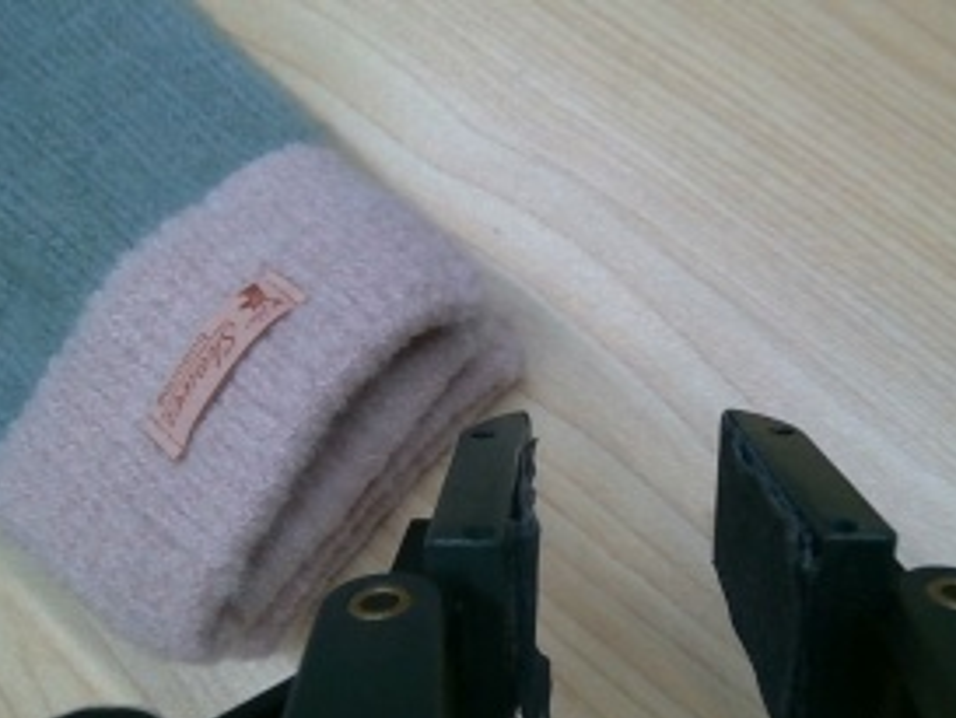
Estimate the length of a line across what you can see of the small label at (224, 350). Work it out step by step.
Actual size ≈ 3.1 cm
Edges: (157, 438), (281, 277)
Apparent size = √((281 - 157)² + (438 - 277)²) = 203 px
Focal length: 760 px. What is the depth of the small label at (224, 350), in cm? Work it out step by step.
Depth = focal length × actual size / apparent size = 760 × 3.1 / 203 = 11.6 cm
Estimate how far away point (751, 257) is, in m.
0.164
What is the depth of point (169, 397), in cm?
11.7
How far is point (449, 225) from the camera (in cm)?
16.7
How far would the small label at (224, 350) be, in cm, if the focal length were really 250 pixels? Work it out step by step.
Depth = focal length × actual size / apparent size = 250 × 3.1 / 203 = 3.8 cm
